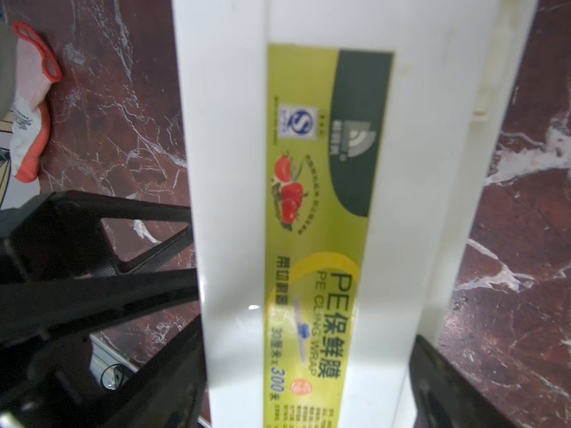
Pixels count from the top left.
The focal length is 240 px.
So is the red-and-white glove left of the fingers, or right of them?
Left.

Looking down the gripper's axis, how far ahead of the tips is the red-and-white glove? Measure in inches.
9.8 inches.

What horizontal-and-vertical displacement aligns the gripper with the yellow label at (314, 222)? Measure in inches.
Right: 0.1 inches / up: 2.1 inches.

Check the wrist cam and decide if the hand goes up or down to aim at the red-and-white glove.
Up.

